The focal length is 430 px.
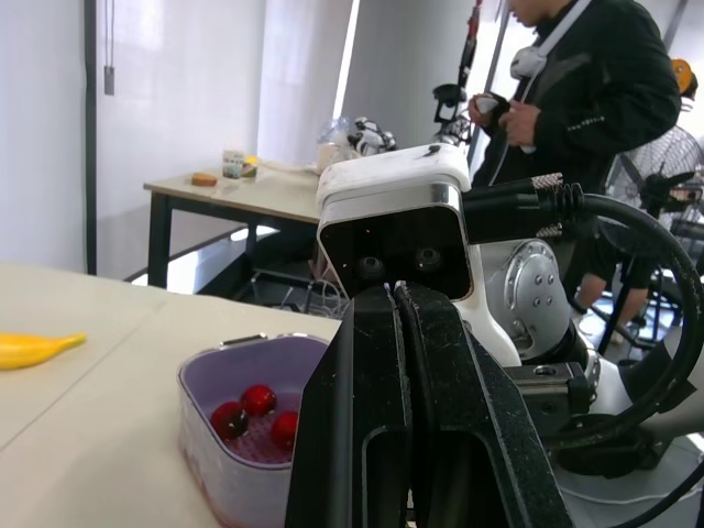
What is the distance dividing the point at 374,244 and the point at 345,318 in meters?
0.06

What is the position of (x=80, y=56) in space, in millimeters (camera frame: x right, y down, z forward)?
(-651, -496, 1019)

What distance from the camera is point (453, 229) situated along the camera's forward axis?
0.12m

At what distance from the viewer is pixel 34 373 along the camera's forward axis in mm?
423

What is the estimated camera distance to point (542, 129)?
0.92 metres

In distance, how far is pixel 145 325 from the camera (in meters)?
0.55

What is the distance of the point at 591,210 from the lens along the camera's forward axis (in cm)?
12.4

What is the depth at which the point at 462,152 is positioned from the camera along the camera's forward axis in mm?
130

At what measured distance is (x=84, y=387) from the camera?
416 mm

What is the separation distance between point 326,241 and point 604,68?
3.414ft

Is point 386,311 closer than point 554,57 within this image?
Yes

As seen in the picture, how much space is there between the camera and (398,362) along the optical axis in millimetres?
64

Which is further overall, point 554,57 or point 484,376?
point 554,57

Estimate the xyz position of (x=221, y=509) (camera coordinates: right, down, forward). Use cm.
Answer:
(-9.2, 17.2, 30.0)

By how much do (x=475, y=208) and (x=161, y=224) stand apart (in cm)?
122.9

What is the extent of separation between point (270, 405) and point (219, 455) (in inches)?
4.43

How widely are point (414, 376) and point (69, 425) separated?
414 mm

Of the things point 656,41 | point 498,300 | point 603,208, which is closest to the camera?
point 603,208

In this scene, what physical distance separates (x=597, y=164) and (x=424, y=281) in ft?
3.18

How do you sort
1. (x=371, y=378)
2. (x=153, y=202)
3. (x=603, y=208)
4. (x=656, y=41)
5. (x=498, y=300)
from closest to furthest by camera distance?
(x=371, y=378) < (x=603, y=208) < (x=498, y=300) < (x=656, y=41) < (x=153, y=202)

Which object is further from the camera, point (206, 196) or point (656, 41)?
point (206, 196)

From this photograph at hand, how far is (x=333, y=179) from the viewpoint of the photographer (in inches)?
5.30

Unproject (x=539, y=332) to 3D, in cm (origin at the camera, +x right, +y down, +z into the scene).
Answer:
(10.8, 4.0, 24.9)
